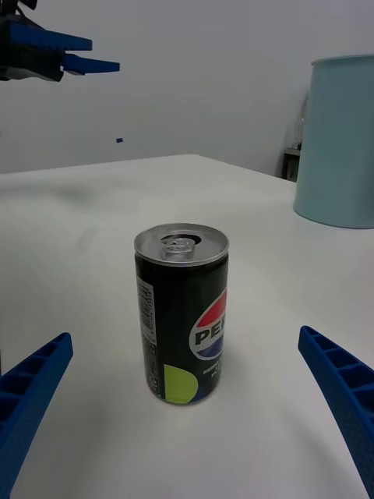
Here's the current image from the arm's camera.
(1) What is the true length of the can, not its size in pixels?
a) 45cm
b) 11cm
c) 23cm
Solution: b
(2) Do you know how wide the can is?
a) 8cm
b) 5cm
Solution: b
